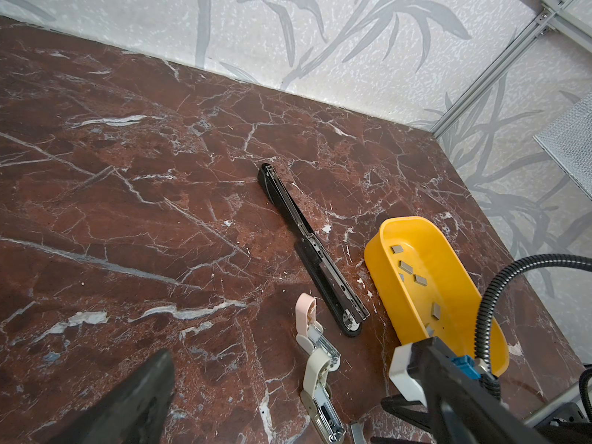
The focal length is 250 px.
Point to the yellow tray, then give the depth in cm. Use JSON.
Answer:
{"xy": [457, 283], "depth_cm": 43.9}

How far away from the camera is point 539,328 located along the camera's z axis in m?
0.549

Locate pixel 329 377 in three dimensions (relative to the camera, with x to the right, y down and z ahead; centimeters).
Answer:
(4.2, 18.4, 31.8)

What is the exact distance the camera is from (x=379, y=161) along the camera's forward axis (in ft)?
2.077

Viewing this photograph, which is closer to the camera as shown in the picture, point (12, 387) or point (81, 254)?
point (12, 387)

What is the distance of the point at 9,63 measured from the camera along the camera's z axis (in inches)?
14.18

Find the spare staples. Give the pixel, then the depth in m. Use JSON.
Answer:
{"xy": [420, 280], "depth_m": 0.462}

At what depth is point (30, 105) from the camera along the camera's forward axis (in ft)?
1.119

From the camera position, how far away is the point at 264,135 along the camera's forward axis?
50.4 centimetres

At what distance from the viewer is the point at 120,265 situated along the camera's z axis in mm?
287

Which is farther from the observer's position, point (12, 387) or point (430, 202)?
point (430, 202)

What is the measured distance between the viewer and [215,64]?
56.5 centimetres

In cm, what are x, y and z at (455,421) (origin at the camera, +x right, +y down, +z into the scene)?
(5.0, 5.8, 7.8)

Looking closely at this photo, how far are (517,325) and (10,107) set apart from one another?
36.64 inches

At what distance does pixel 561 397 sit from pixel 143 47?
3.261 feet

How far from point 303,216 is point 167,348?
24.1 cm

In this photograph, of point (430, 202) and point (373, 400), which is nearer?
point (373, 400)

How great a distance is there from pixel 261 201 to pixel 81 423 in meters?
0.363

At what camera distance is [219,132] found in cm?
45.9
